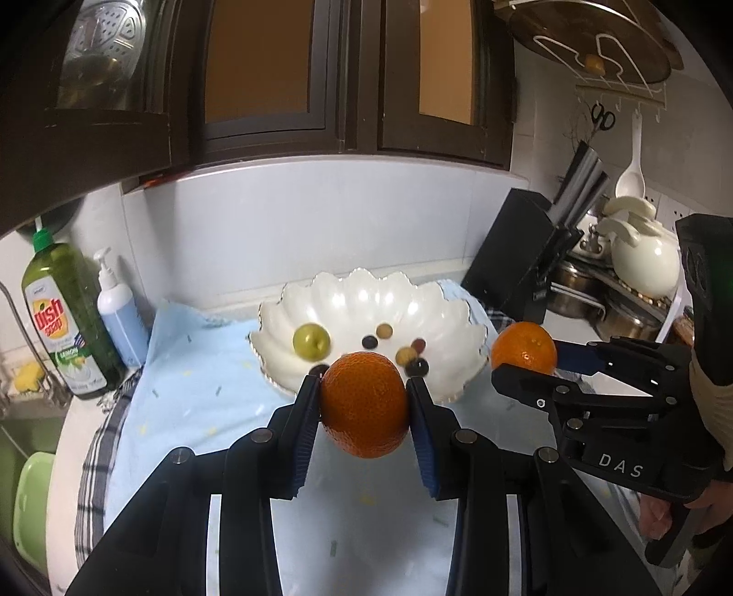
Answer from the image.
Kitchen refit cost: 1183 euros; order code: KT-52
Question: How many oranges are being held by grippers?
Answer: Two oranges are being held by grippers.

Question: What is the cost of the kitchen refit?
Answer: 1183 euros

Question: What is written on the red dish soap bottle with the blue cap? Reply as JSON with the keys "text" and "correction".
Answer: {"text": "dish soap", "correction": "The bottle is green with a green cap, not red with a blue cap."}

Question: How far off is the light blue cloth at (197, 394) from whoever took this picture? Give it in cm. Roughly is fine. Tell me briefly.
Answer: 30 cm, roughly.

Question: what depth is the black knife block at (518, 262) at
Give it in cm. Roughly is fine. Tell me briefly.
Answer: Around 40 cm.

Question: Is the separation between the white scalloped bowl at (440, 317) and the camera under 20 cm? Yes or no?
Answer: No

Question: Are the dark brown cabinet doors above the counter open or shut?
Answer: The dark brown cabinet doors are shut.

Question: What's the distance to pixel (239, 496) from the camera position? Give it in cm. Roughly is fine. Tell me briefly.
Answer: Around 5 cm.

